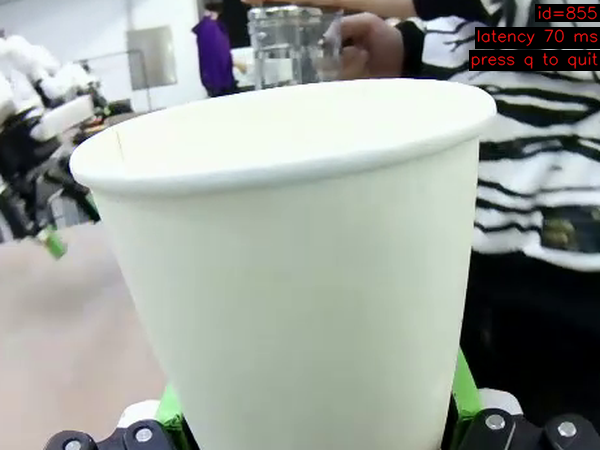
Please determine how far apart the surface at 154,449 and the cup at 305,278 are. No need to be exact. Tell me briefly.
2 in or so.
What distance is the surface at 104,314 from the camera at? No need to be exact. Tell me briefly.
Estimated at 22 in.
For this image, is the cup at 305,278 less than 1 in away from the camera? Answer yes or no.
no
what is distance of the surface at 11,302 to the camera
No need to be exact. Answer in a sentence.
The depth is 24 in.
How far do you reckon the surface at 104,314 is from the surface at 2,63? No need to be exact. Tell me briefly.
~77 in
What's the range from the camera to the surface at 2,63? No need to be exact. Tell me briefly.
73 in from the camera.
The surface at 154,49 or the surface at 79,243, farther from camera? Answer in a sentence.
The surface at 154,49 sits farther back.
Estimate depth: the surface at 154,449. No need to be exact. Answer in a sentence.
The camera is 3 in from the surface at 154,449.
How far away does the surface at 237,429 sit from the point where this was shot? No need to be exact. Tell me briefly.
Around 3 in.
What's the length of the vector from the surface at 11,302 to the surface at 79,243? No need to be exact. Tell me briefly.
Best guess: 8 in.
